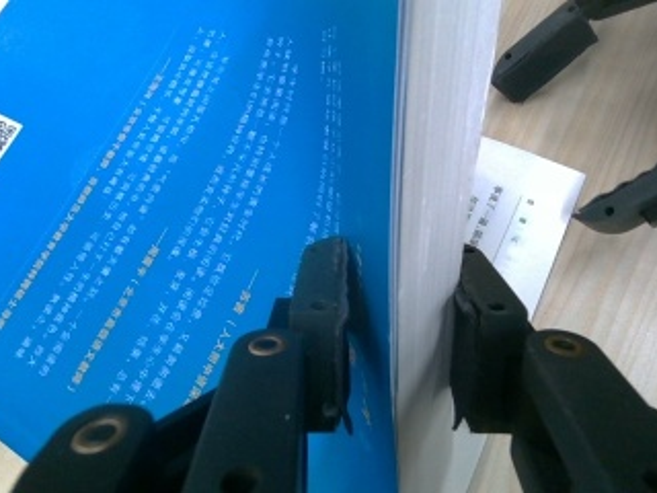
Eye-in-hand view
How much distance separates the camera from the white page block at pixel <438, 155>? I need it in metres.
About 0.076 metres.
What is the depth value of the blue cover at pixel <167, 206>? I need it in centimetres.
The depth is 20.1 centimetres.
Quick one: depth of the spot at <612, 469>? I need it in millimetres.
46 millimetres from the camera.
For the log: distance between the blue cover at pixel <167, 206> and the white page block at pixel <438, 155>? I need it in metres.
roughly 0.154 metres
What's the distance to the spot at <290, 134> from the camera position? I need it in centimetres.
I'd say 20.3 centimetres.
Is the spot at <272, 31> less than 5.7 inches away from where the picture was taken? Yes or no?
No.
